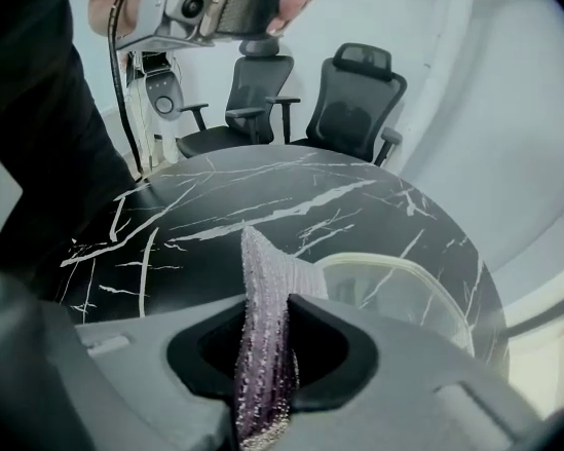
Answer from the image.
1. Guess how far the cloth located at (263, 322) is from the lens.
0.081 m
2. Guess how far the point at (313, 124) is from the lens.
0.936 m
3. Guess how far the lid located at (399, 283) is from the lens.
0.162 m
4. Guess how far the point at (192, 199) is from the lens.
0.205 m
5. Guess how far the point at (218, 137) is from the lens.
0.934 m
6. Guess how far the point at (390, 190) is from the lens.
0.288 m
